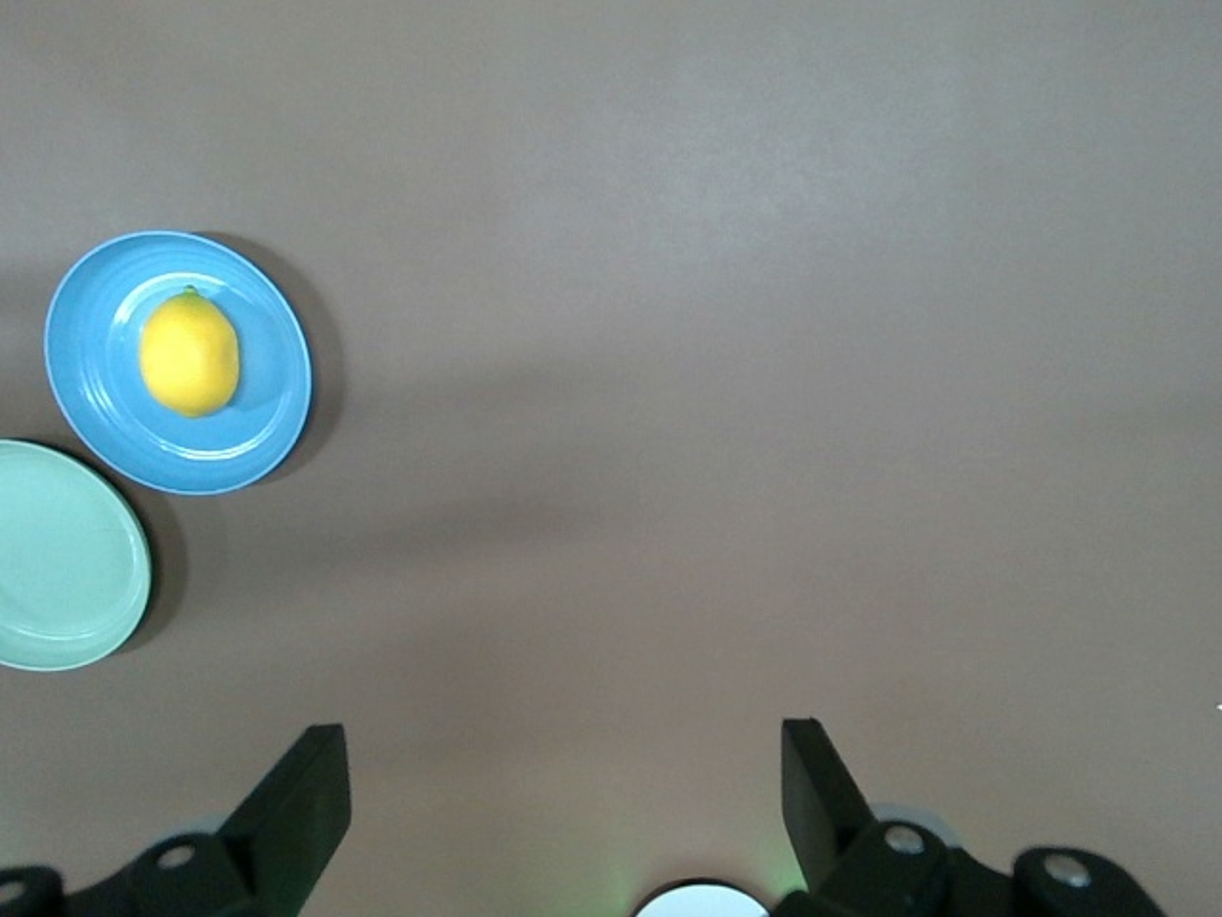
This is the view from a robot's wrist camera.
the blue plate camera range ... 57.2 centimetres
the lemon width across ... 6.8 centimetres
